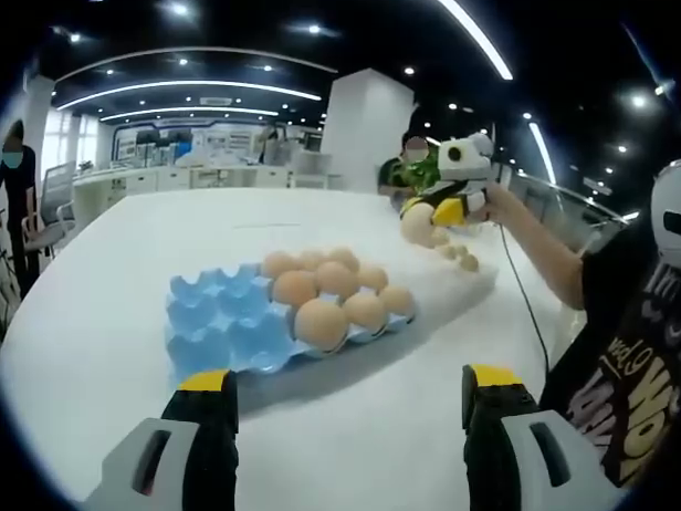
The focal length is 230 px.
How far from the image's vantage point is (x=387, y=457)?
10.9cm

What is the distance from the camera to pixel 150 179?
179.2 cm

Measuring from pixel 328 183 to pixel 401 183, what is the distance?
7.331 ft

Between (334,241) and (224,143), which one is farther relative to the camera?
(224,143)

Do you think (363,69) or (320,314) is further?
(363,69)

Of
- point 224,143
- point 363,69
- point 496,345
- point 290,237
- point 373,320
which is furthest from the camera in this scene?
point 224,143

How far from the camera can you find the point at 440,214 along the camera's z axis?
9.53 inches

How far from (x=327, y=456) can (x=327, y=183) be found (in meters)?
3.17

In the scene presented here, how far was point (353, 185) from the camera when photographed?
11.349 feet

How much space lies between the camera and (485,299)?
345 mm

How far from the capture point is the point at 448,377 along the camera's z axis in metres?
0.18

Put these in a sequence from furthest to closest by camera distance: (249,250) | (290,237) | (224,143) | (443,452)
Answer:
(224,143) > (290,237) > (249,250) > (443,452)

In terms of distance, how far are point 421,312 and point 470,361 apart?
0.08m

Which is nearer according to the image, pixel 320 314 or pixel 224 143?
pixel 320 314

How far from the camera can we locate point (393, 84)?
118.05 inches

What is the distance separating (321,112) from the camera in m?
4.19

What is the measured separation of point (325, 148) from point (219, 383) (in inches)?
164.51

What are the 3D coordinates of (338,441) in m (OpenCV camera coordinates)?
(-0.002, 0.122, 0.118)

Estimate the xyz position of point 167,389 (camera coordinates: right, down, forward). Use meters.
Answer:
(-0.131, 0.099, 0.118)

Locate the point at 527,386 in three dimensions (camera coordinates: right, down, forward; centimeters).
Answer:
(20.5, 14.2, 16.4)

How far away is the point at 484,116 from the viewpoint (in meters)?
3.03

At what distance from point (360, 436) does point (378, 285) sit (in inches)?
6.05

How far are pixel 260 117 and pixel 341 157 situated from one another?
6.824ft
